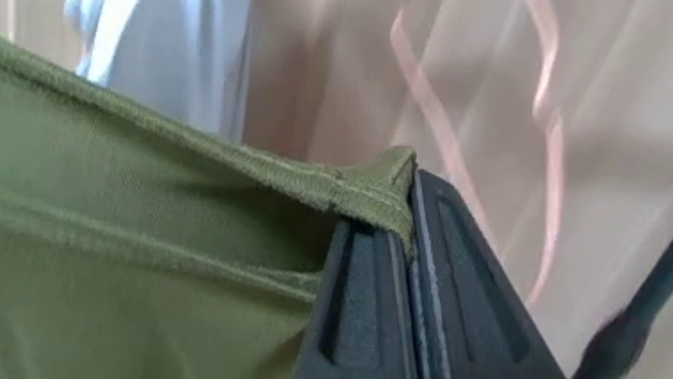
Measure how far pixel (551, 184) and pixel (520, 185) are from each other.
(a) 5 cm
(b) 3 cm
(b) 3 cm
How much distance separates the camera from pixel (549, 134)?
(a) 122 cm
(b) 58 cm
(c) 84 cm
(b) 58 cm
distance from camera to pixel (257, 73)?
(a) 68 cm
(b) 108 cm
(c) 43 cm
(a) 68 cm
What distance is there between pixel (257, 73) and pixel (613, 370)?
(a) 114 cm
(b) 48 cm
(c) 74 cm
(b) 48 cm
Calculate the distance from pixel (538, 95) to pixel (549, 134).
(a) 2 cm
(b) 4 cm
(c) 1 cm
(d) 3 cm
(b) 4 cm
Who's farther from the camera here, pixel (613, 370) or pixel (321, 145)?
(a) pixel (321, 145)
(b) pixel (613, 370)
(a) pixel (321, 145)
